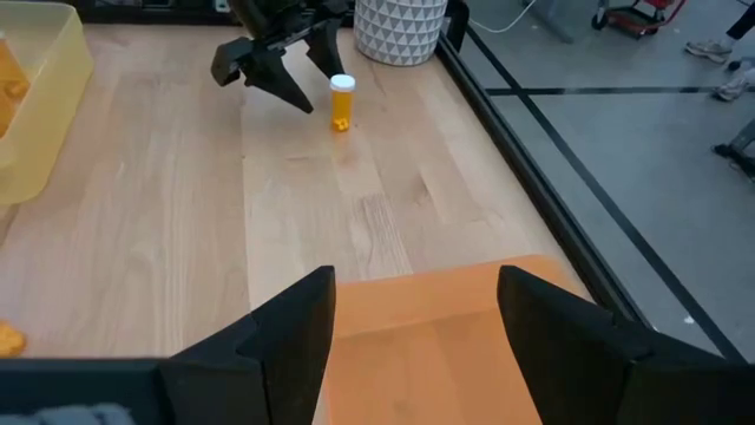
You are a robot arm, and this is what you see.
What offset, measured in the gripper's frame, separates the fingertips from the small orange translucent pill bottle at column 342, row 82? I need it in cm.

left: 5.1 / up: 4.4 / forward: 33.8

